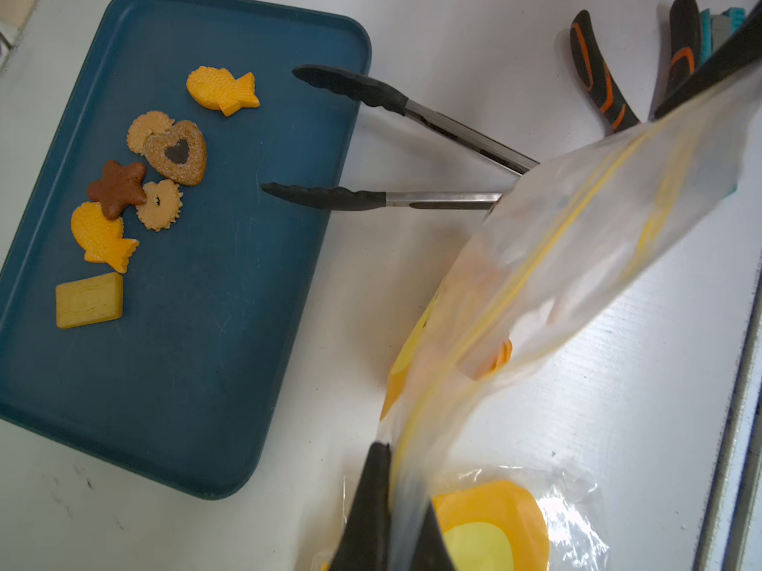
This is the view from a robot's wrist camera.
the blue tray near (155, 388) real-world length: 384 millimeters.
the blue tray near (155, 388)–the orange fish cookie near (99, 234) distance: 129 millimeters.
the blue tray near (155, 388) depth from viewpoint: 267 millimeters.
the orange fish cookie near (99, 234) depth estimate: 277 millimeters.
